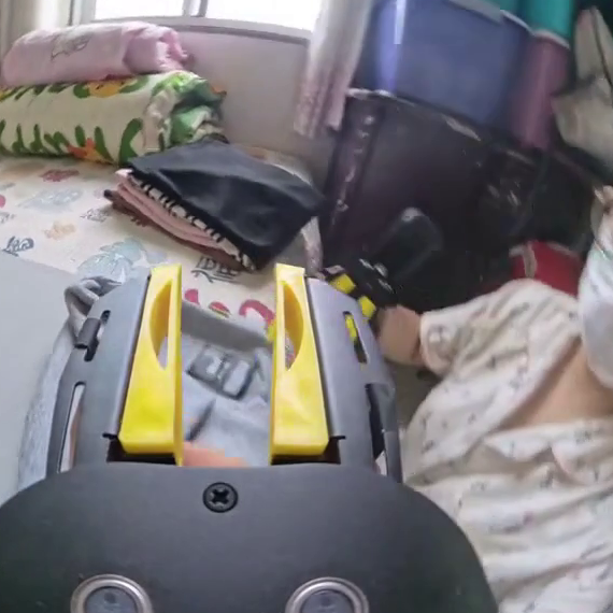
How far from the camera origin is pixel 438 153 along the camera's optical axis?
1.163 metres

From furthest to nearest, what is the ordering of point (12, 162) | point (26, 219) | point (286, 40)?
point (286, 40) → point (12, 162) → point (26, 219)

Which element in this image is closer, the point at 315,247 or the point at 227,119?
the point at 315,247

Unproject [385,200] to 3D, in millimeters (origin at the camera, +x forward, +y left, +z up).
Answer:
(1316, -373, 461)

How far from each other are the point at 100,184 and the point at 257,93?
1.277m

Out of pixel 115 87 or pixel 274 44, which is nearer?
pixel 115 87

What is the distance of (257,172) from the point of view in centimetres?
92.2

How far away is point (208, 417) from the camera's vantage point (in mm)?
450

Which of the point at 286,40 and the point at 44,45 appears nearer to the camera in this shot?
the point at 44,45

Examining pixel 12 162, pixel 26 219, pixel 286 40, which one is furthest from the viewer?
pixel 286 40

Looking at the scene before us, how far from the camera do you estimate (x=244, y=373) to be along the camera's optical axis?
0.545m

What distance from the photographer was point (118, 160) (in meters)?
1.086

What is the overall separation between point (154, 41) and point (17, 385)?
154.5 cm

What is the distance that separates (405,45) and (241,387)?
4.603 feet

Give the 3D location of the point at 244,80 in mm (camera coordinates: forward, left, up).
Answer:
(1613, 335, 1485)

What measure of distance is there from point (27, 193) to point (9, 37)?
1.962 meters

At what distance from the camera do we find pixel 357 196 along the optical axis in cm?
132.9

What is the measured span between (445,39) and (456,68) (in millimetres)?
134

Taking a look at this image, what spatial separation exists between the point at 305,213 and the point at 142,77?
1.072m

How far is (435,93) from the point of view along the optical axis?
1.043 metres

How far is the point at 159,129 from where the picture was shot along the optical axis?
1.042 metres

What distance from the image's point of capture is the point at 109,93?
95.1 cm

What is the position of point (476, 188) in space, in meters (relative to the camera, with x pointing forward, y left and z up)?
(1.226, -0.799, 0.488)
